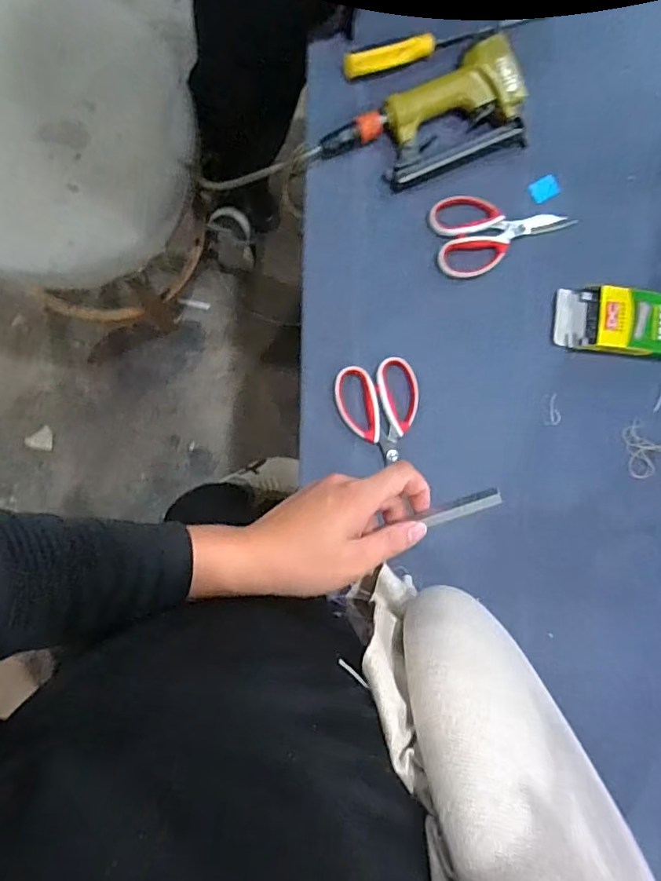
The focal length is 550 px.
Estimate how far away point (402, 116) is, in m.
0.645
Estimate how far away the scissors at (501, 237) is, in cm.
68.8
